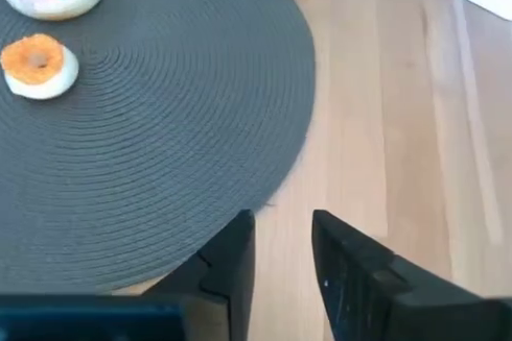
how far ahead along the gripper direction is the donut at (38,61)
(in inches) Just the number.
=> 6.2
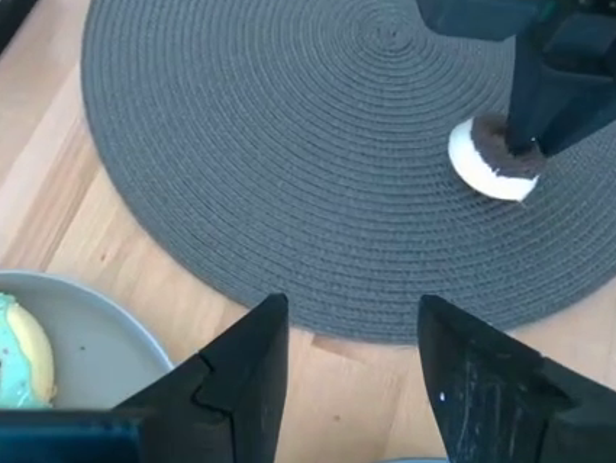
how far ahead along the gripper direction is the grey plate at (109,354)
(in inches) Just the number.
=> 3.6
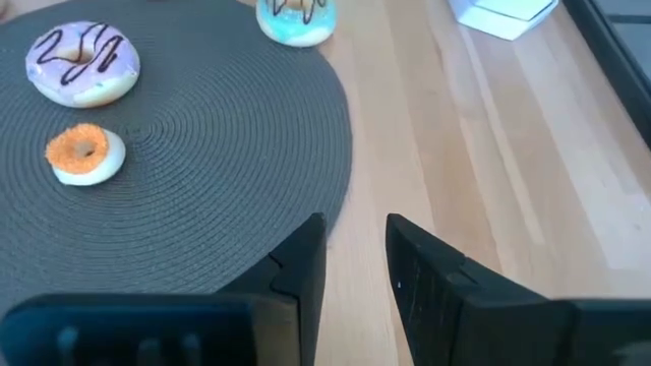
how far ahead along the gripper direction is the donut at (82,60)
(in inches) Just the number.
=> 7.8
